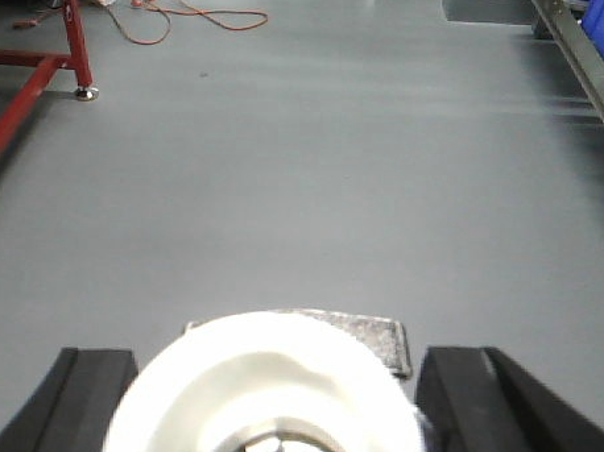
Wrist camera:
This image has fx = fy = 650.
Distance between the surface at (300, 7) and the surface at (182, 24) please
They're about 48.6 cm apart.
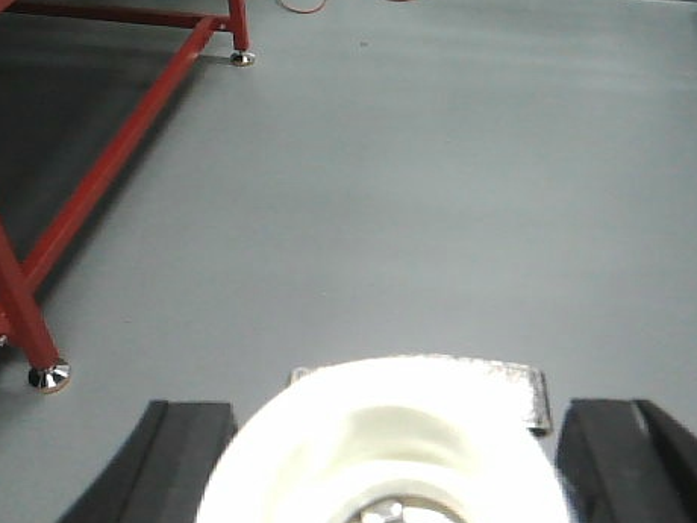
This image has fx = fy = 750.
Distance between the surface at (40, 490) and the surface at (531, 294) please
They're about 104.0 cm apart.
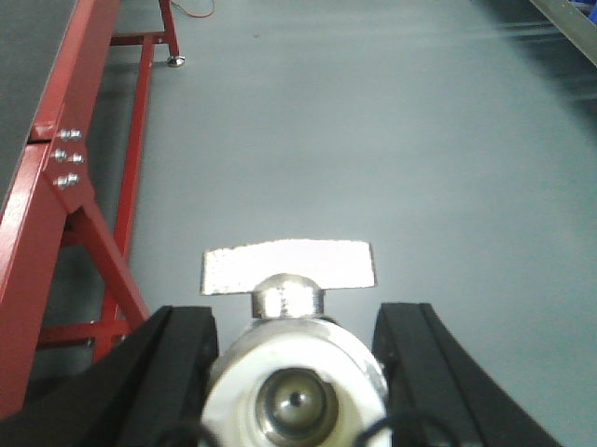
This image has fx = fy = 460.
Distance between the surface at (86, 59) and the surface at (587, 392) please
They're about 138.5 cm apart.
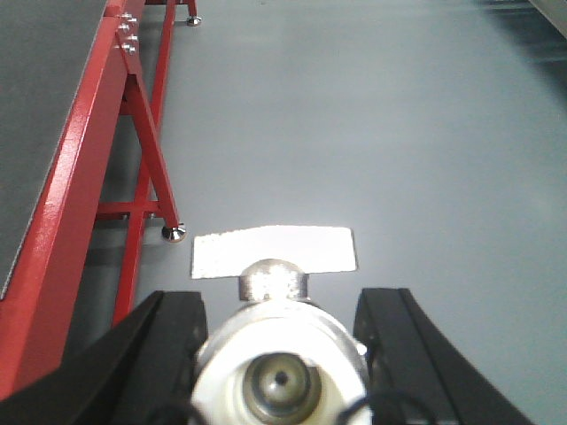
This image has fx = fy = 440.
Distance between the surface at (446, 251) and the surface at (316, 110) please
They're about 76.3 cm apart.
